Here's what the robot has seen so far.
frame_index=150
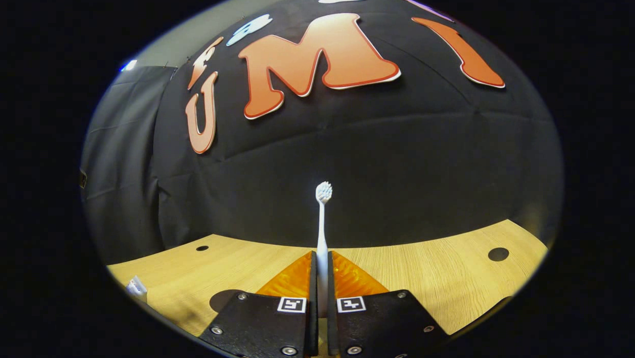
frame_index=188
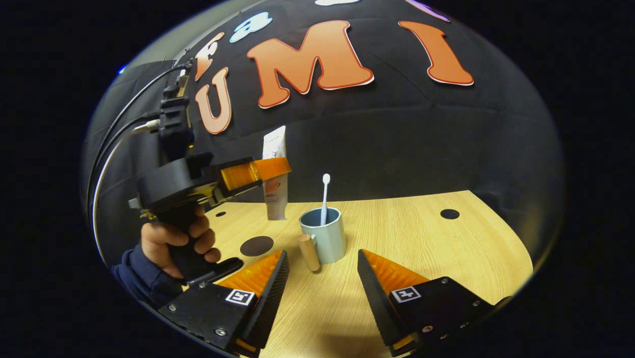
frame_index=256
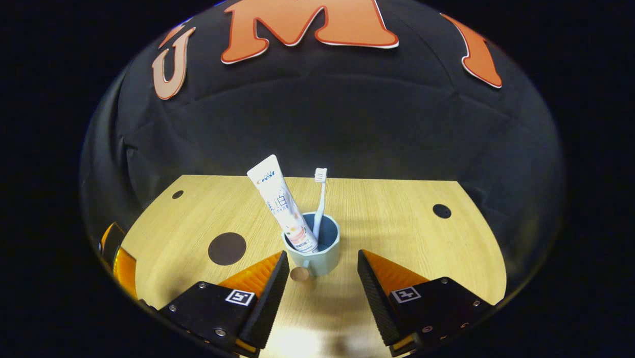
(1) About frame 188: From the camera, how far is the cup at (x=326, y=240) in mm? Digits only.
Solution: 232
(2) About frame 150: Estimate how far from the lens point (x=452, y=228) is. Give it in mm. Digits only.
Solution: 225
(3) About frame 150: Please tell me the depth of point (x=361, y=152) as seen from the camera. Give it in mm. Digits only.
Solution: 269
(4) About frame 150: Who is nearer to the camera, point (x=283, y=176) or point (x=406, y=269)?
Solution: point (x=406, y=269)
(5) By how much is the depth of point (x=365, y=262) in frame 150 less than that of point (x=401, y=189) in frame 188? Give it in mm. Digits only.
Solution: 162
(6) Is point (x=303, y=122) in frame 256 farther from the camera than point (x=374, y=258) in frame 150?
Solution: yep
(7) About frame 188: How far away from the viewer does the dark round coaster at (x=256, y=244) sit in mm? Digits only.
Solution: 313
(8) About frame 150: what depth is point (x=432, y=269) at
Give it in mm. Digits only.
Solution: 174
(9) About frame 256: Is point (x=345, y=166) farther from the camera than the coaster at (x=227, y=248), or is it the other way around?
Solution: point (x=345, y=166)
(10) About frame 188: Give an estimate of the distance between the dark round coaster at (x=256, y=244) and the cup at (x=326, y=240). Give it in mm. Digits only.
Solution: 176
